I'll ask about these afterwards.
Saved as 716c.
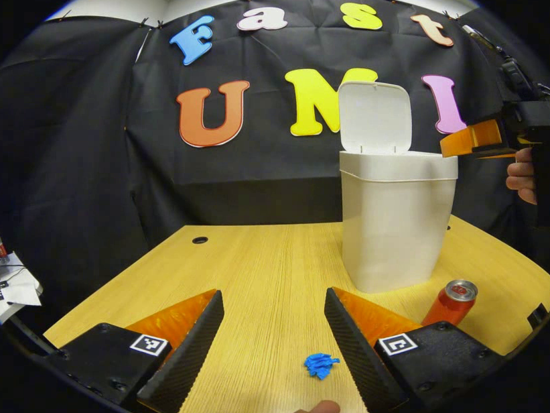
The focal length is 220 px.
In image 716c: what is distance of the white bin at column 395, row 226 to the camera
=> 29.8 cm.
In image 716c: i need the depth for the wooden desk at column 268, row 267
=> 48.3 cm.
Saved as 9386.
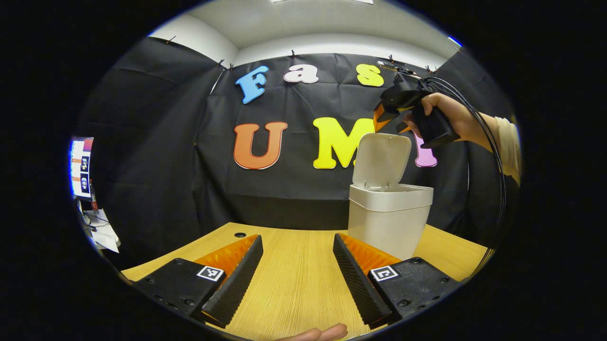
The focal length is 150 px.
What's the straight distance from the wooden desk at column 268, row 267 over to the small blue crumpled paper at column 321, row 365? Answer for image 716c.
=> 30.3 cm.
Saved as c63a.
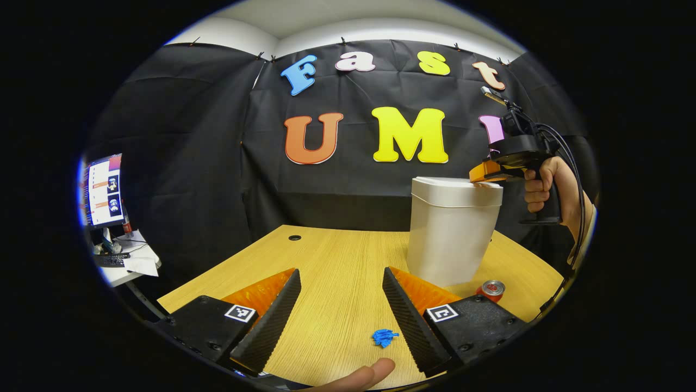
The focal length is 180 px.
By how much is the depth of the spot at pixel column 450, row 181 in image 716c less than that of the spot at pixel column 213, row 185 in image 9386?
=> 57.5 cm.
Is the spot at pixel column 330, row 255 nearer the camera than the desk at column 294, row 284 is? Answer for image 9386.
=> No.
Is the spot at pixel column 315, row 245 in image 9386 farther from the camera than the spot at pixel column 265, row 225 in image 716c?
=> No.
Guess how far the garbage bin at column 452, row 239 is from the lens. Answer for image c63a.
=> 30.5 cm.
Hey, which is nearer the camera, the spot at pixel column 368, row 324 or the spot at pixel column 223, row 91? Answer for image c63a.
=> The spot at pixel column 368, row 324.
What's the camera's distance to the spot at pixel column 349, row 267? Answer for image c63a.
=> 46.3 cm.
